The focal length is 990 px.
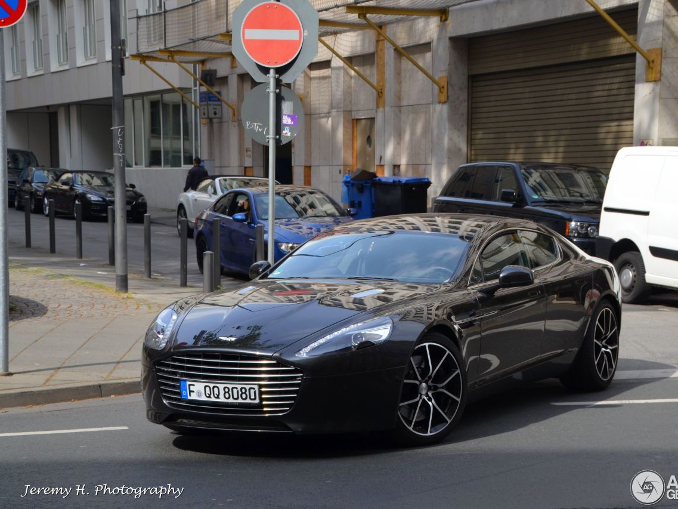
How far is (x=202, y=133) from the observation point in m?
33.6

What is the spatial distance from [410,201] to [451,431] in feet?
49.2

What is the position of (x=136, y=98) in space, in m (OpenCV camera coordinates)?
(-7.81, -6.02, 38.01)

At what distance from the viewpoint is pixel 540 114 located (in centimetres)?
2113

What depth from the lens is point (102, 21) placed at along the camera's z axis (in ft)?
127

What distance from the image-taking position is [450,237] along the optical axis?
6834mm

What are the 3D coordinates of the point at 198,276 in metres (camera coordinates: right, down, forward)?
(-2.38, 0.37, 16.76)

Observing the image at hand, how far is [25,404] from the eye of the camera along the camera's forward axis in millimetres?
7557

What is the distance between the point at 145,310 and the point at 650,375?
602 centimetres

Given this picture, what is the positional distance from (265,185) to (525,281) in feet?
42.4

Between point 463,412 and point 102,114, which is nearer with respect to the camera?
point 463,412

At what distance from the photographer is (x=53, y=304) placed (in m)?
12.0

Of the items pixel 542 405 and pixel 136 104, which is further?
pixel 136 104

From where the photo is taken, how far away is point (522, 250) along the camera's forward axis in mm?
7222

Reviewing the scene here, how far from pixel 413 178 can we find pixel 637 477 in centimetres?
1598

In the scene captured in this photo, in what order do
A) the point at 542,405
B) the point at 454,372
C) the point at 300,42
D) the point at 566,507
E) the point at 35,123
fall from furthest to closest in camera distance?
1. the point at 35,123
2. the point at 300,42
3. the point at 542,405
4. the point at 454,372
5. the point at 566,507

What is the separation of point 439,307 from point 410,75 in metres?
19.1

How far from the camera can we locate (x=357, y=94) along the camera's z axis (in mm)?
26360

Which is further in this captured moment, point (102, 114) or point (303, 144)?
point (102, 114)

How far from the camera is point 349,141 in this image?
26.8 meters

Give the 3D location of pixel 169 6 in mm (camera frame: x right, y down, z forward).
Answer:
(-5722, -8333, 33238)

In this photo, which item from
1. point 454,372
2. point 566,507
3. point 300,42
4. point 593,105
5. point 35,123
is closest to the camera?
point 566,507

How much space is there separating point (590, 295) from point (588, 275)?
17 centimetres
